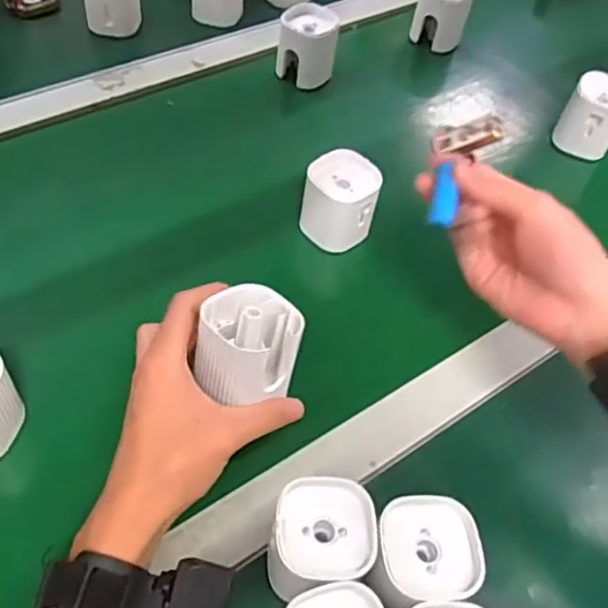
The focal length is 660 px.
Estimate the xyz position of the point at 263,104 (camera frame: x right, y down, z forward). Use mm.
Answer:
(-44, -215, 705)

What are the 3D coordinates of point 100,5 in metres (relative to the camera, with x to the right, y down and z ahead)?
(-0.219, -0.320, 0.693)

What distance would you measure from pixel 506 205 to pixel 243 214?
37.2 cm

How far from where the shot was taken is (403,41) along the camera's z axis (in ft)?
2.542

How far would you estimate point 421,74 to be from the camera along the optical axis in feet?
2.599

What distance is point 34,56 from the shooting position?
70.2 centimetres

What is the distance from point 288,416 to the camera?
39.3cm

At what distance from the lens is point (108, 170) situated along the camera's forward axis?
665mm

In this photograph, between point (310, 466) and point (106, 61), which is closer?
point (310, 466)

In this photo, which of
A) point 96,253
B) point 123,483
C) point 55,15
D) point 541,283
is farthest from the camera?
point 55,15

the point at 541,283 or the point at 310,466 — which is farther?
the point at 310,466

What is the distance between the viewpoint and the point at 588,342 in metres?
0.376

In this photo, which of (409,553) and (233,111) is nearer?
(409,553)

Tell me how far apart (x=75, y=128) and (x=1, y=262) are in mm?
153

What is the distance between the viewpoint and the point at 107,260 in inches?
26.18

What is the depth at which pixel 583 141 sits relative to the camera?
672 mm

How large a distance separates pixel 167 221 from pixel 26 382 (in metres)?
0.213

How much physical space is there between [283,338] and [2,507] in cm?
23.1

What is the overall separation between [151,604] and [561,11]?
91.5 centimetres

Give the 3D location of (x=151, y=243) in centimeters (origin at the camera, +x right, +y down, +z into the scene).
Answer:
(-16.0, -6.3, 68.2)

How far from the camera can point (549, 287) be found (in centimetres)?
38.4

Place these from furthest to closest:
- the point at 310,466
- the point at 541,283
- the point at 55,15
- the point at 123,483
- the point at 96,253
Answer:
the point at 55,15
the point at 96,253
the point at 310,466
the point at 541,283
the point at 123,483

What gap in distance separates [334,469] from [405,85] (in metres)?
0.511
